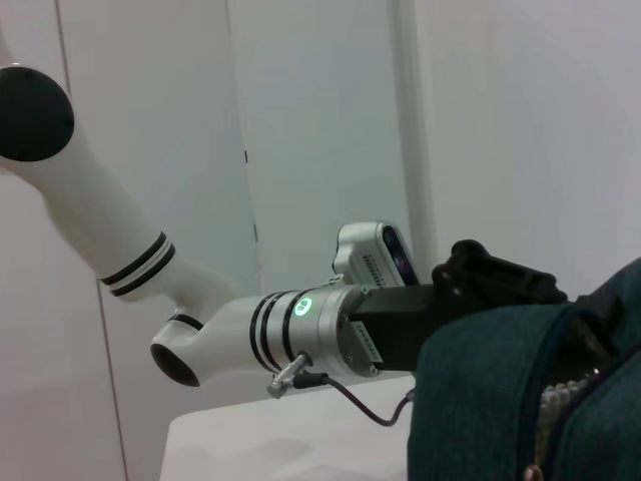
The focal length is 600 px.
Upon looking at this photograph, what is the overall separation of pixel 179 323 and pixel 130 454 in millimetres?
1225

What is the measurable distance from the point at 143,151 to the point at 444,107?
72.4 centimetres

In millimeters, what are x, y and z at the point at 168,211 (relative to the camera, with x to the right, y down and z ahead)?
(-388, -76, 1490)

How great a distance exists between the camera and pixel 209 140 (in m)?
1.481

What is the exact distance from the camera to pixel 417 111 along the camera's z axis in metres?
1.429

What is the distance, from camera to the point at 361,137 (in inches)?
57.57

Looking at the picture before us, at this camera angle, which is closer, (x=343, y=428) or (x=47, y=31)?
(x=343, y=428)

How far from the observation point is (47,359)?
1495 mm

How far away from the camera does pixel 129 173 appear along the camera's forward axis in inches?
58.26

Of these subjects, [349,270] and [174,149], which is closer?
[349,270]

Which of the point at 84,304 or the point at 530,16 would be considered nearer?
the point at 530,16

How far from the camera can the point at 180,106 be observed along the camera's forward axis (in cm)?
147.5

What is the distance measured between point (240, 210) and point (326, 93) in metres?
0.351

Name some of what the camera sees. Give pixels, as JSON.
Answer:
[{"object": "bag", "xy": [501, 402]}]

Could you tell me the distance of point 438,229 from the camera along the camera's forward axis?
54.09 inches

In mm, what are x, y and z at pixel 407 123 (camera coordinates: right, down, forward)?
(194, -288, 1470)

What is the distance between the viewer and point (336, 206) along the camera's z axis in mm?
1478

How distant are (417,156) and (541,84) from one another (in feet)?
1.924
